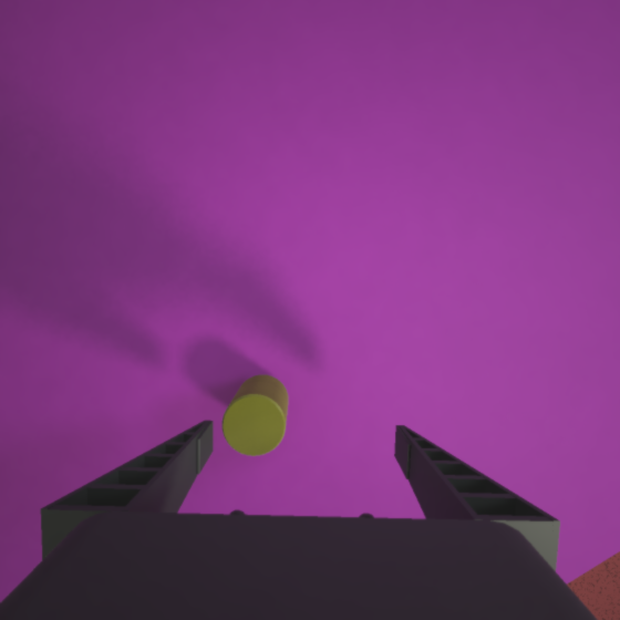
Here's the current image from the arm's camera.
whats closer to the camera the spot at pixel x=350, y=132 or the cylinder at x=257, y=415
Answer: The cylinder at x=257, y=415.
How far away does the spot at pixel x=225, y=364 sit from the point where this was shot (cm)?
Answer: 19.8 cm.
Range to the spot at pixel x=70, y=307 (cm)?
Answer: 19.3 cm.
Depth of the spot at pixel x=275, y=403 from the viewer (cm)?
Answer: 16.1 cm.
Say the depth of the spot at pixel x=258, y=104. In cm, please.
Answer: 18.8 cm.
